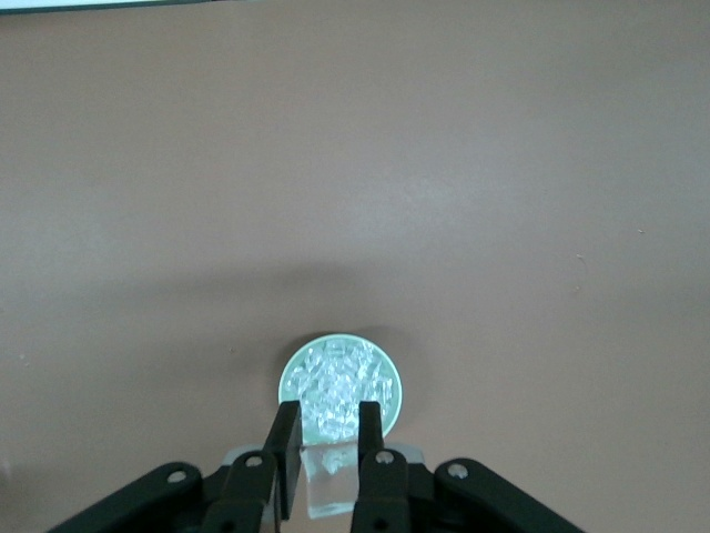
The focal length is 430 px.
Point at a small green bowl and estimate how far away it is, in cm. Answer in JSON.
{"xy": [346, 382], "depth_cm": 47.8}
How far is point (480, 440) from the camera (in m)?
0.53
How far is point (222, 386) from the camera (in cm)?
51.5
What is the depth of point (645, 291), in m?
0.52
